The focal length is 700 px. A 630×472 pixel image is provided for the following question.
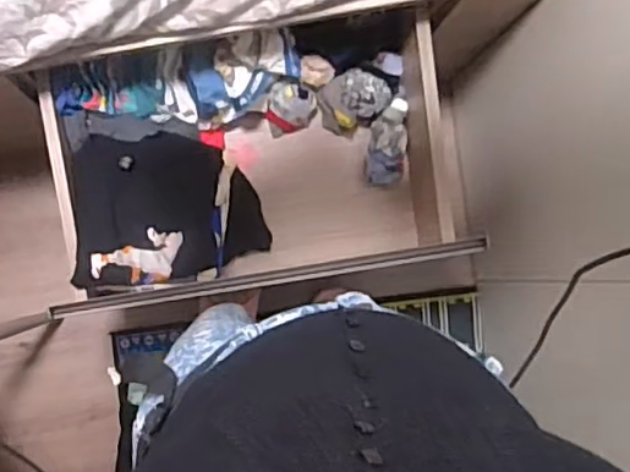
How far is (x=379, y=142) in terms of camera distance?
1.221 m

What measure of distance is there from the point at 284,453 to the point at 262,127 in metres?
1.016

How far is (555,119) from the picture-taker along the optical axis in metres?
1.194

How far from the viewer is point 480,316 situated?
1.547 m

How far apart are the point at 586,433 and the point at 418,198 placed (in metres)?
0.481

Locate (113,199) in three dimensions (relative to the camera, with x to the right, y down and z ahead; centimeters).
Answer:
(-31.5, -5.6, 108.2)

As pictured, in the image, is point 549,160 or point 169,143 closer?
point 169,143

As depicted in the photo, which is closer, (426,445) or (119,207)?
(426,445)

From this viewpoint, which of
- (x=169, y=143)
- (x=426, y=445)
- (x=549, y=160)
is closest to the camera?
(x=426, y=445)

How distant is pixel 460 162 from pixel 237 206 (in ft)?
1.878

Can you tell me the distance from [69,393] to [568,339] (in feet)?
3.496

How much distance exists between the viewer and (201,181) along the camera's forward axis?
3.655ft

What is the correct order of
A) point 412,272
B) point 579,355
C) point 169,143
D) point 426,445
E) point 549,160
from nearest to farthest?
point 426,445 → point 579,355 → point 169,143 → point 549,160 → point 412,272

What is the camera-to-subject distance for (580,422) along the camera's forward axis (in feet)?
3.275

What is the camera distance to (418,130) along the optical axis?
4.071ft

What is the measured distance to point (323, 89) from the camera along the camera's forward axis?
1.227 m

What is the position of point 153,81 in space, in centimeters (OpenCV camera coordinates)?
(-26.2, -24.3, 115.1)

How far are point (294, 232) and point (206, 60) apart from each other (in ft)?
1.041

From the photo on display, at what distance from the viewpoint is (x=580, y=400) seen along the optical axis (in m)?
0.999

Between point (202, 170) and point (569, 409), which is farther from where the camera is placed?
point (202, 170)

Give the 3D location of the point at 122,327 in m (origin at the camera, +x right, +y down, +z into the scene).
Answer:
(-0.432, 0.203, 1.526)

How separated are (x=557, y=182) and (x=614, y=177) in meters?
0.140

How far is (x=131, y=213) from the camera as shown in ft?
3.560
